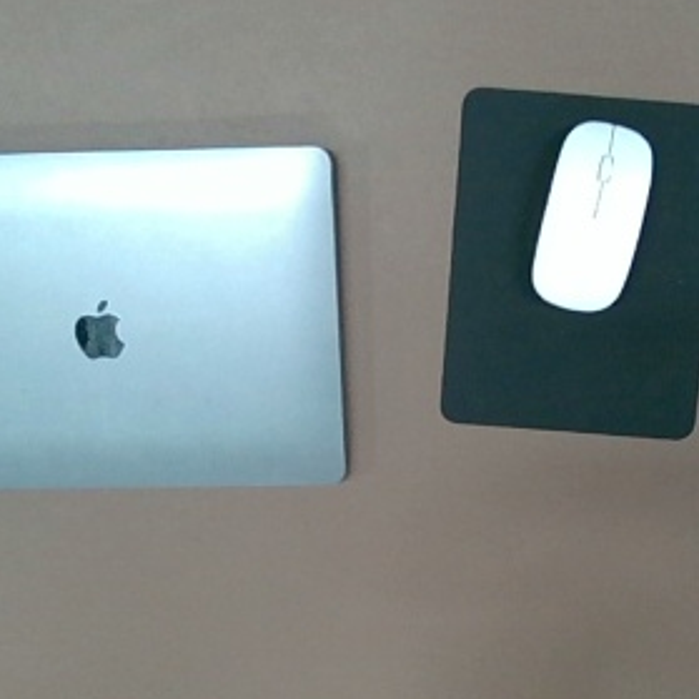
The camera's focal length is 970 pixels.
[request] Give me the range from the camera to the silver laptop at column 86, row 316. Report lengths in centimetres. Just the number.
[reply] 60.7
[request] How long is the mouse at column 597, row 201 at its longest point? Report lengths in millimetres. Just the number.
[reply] 111
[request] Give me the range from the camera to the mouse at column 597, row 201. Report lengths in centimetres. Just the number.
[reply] 57.4
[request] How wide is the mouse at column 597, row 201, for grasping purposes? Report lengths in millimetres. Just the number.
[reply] 57
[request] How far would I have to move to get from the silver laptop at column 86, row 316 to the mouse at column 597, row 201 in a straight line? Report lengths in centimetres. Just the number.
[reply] 32.4
